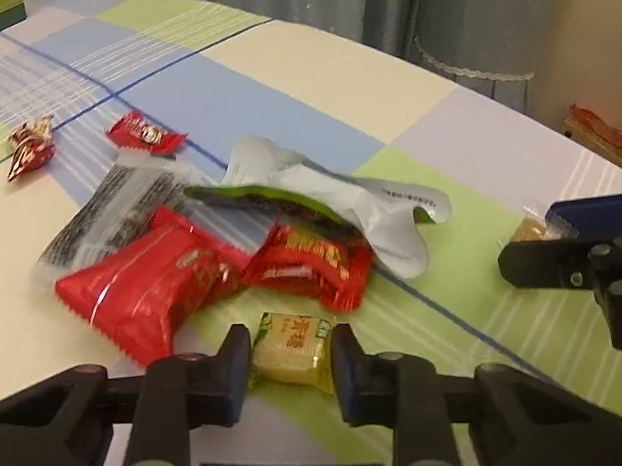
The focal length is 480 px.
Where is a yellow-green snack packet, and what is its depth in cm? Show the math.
Position in the image: (290, 357)
Edge pixels: (291, 384), (298, 314)
Size in pixels = √((298 - 291)² + (384 - 314)²) = 70 px
Physical size ≈ 2.4 cm
Distance = focal length × physical size / size in pixels = 480 × 2.4 / 70 = 16.5 cm
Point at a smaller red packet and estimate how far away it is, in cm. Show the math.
Position in the image: (312, 264)
Edge pixels: (258, 250), (367, 282)
Size in pixels = √((367 - 258)² + (282 - 250)²) = 114 px
Physical size ≈ 4.4 cm
Distance = focal length × physical size / size in pixels = 480 × 4.4 / 114 = 18.5 cm
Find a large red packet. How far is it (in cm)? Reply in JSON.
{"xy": [152, 286], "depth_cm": 15.5}
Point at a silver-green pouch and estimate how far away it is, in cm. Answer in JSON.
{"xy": [338, 200], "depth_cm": 19.5}
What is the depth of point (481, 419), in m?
0.087
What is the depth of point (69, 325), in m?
0.178
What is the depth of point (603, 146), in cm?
118.2
